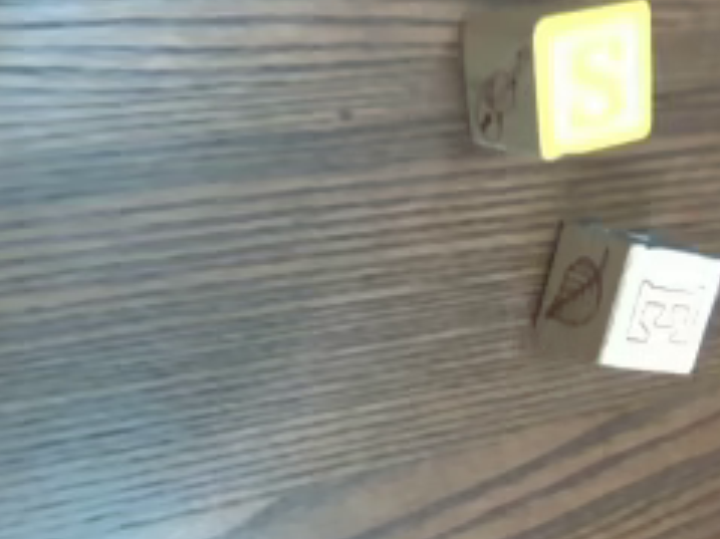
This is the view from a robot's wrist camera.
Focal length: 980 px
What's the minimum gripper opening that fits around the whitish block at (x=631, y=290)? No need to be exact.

About 4cm

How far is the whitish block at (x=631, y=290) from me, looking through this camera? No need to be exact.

About 23cm

